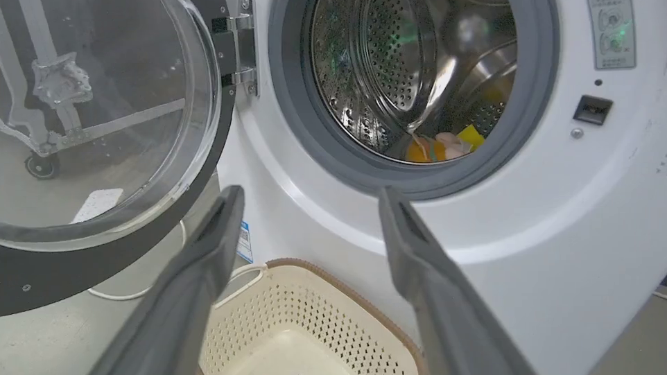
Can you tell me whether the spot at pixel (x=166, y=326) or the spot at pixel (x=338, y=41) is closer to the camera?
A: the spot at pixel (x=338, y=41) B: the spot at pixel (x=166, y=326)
B: the spot at pixel (x=166, y=326)
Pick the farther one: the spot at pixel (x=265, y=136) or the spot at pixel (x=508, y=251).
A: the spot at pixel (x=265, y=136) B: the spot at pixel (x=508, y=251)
A: the spot at pixel (x=265, y=136)
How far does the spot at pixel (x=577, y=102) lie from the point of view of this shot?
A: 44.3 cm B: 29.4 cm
B: 29.4 cm
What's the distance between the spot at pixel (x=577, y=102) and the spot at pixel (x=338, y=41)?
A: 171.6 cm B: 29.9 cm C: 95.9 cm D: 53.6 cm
D: 53.6 cm
